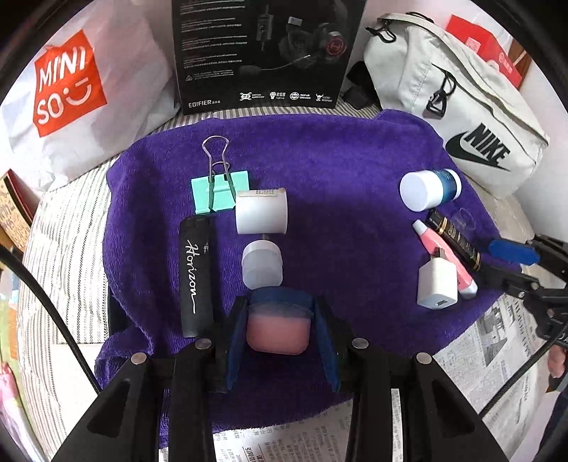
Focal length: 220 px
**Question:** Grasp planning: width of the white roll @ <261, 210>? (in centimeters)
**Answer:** 3.1 cm

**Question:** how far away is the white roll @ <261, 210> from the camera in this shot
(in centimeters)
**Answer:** 12.8 cm

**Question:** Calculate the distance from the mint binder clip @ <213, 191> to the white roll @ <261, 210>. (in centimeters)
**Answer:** 4.3 cm

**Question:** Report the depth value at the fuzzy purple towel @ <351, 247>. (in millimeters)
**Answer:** 152 mm

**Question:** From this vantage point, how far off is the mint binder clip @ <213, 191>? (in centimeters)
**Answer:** 14.6 cm

